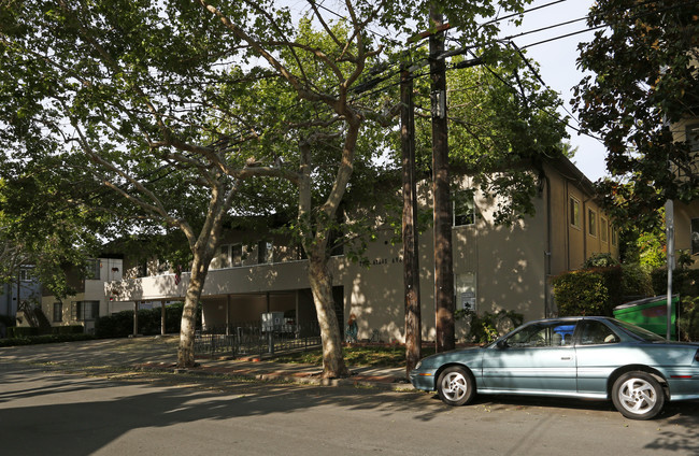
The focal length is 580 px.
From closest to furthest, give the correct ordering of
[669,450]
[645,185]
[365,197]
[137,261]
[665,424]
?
[669,450], [665,424], [645,185], [365,197], [137,261]

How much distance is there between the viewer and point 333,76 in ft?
64.5

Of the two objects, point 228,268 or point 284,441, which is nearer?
point 284,441

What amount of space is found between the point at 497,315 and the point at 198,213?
40.8 ft

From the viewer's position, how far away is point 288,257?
1046 inches

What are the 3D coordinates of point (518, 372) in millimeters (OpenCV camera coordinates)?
(2677, 2286, 9133)

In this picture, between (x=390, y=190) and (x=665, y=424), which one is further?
(x=390, y=190)

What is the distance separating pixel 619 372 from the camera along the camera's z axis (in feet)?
27.4

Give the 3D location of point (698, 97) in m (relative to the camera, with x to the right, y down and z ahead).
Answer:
(6.88, -2.58, 11.40)

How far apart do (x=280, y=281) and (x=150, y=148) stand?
1174cm

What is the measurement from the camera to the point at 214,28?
13062mm

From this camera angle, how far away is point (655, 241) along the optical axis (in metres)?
26.5

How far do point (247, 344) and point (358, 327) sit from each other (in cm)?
422

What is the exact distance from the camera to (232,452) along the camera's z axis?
6812 millimetres

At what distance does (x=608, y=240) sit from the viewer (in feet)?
88.9

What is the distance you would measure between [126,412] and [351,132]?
7.63 meters

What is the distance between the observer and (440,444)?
6.98m

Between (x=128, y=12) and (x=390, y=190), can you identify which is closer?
(x=128, y=12)

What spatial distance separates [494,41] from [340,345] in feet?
24.9

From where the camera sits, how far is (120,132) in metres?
14.0

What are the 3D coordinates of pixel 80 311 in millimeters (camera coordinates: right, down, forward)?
(-19947, 6171, 42781)

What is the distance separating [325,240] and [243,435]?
6672mm

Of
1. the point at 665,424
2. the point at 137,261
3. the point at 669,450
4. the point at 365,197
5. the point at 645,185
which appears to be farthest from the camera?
the point at 137,261
